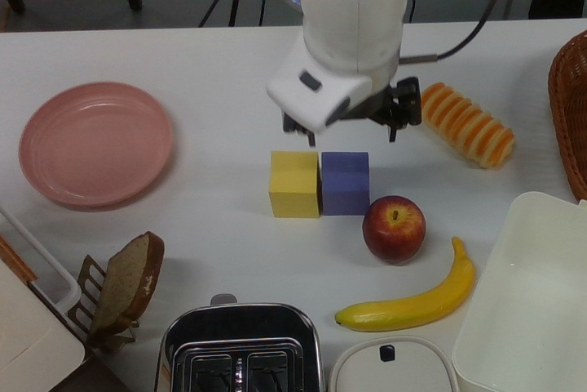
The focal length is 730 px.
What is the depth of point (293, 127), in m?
0.784
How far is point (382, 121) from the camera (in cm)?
78.3
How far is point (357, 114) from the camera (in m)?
0.717
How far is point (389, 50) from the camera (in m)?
0.621
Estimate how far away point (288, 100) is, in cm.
64.1
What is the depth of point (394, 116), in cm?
79.2
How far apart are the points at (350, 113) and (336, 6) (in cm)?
17.7
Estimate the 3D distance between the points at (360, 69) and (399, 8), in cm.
7.1
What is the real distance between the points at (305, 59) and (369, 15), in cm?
10.3
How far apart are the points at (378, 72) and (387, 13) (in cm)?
8.1
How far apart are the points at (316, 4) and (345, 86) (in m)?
0.092
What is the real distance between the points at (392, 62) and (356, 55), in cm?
5.0
